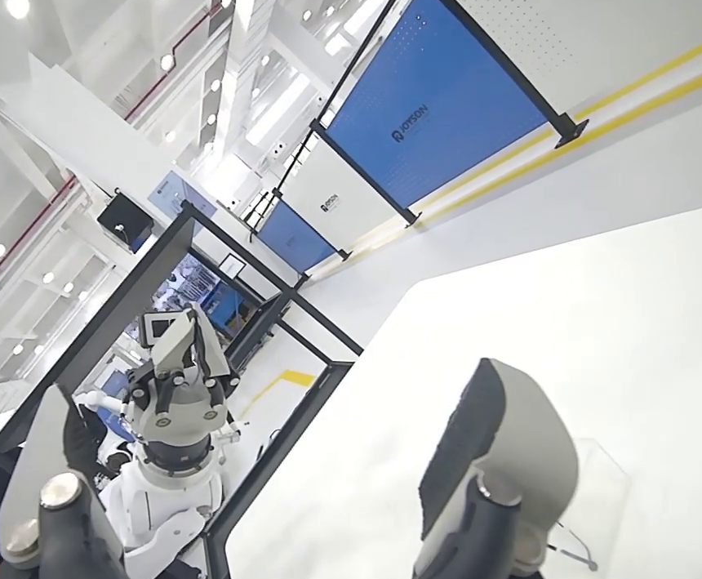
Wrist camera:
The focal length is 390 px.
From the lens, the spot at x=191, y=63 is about four hundred one centimetres away.
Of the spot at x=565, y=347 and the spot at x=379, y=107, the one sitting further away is the spot at x=379, y=107.
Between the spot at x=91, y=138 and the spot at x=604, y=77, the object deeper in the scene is the spot at x=91, y=138.
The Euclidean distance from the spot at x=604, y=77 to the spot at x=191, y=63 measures three hundred ninety centimetres.
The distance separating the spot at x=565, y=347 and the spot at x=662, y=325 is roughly eight centimetres.
